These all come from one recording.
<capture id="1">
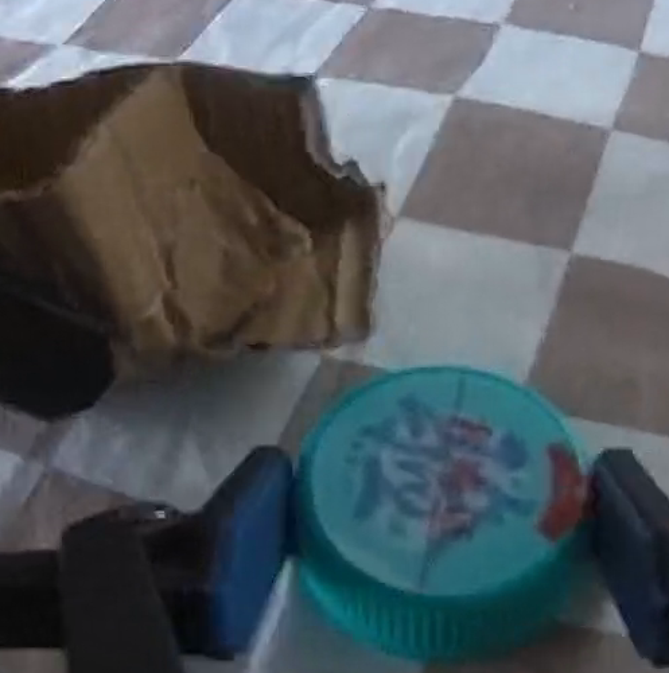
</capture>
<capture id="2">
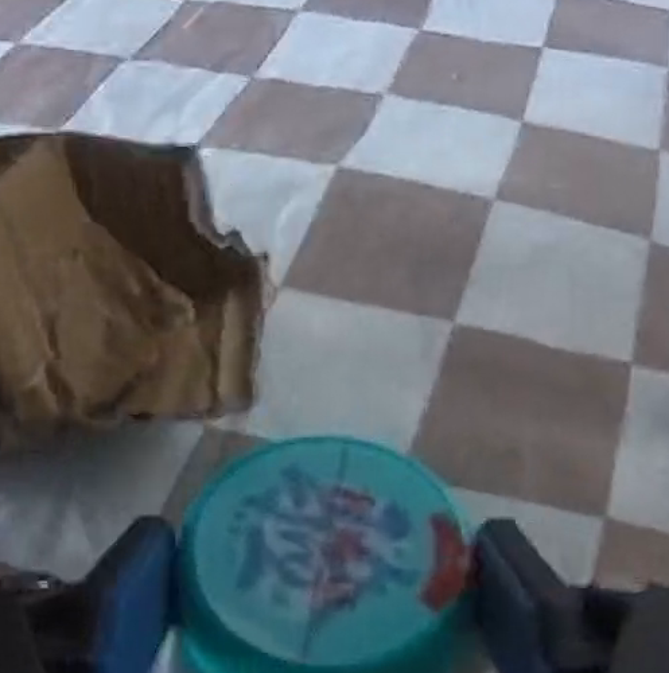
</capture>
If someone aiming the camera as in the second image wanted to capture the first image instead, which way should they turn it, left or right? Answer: left
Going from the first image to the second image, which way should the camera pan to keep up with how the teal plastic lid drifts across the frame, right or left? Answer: left
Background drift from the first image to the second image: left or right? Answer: left
